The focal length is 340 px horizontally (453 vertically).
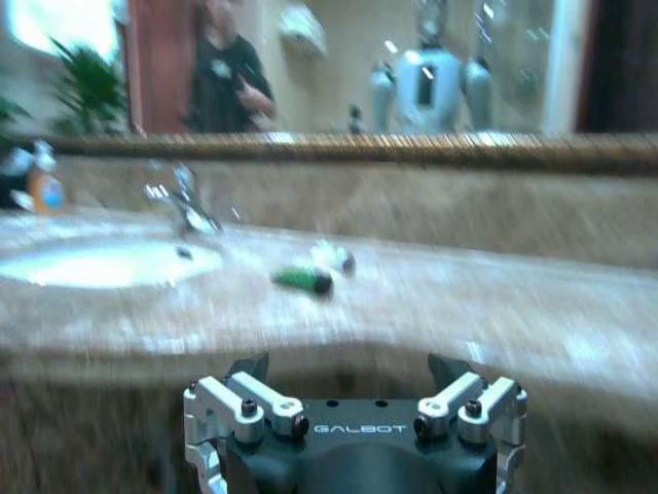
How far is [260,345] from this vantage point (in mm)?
353
